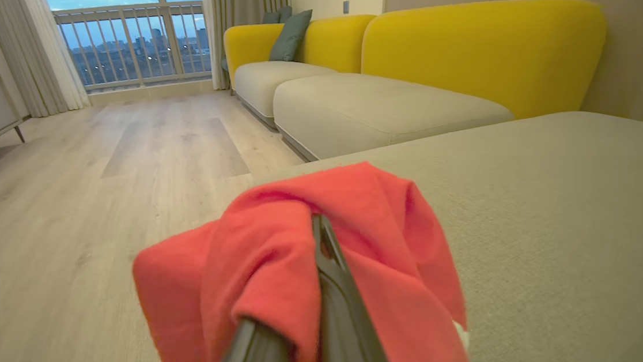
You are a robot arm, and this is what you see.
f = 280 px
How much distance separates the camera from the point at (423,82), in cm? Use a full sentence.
The range from the camera to the point at (423,82) is 147.3 centimeters.

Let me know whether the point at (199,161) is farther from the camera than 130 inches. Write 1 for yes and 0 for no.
0

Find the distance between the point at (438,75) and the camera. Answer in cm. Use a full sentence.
Measured from the camera, the point at (438,75) is 138.9 centimeters away.

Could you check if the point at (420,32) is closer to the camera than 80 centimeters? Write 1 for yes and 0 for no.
0

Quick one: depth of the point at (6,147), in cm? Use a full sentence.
The point at (6,147) lies at roughly 196.0 centimeters from the camera.

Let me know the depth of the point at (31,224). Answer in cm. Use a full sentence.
In this image, the depth of the point at (31,224) is roughly 108.1 centimeters.

